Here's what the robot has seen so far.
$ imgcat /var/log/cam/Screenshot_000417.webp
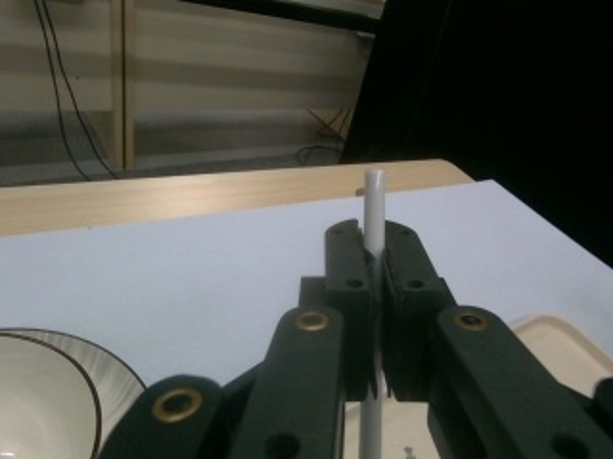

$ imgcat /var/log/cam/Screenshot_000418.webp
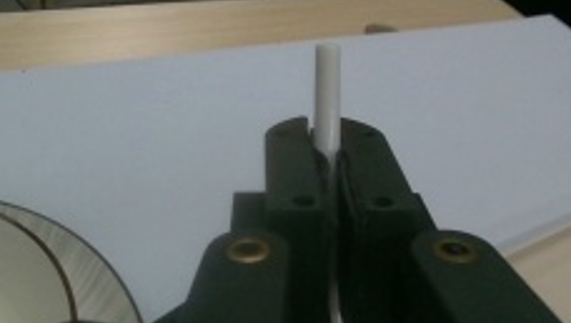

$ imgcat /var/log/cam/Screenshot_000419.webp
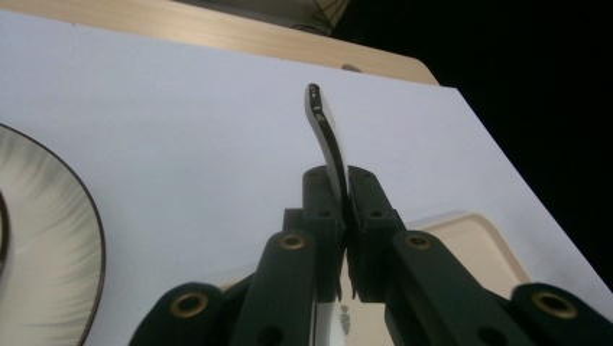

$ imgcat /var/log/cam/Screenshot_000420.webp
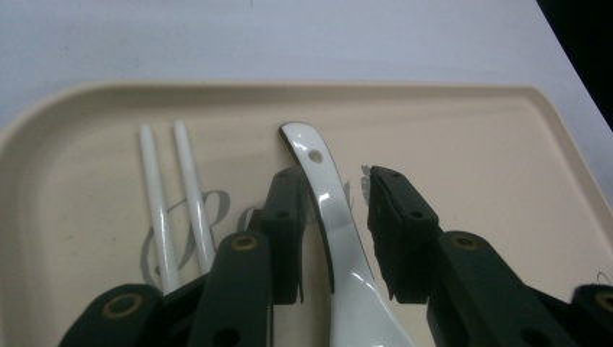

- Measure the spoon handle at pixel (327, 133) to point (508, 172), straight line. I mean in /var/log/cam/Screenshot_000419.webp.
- That's roughly 536 mm.
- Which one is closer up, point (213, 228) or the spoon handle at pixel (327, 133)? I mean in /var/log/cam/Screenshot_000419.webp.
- It's the spoon handle at pixel (327, 133).
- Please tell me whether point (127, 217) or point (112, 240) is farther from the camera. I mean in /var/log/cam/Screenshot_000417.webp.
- Farther: point (127, 217)
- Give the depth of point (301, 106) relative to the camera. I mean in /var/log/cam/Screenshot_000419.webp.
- Roughly 337 mm.
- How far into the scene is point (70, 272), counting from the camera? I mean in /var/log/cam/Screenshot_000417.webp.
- About 323 mm.
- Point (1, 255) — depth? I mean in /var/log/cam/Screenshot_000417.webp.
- 320 mm, roughly.
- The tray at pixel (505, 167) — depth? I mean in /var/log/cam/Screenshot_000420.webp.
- Maybe 222 mm.
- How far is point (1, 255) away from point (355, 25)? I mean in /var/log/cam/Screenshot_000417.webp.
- Close to 1195 mm.
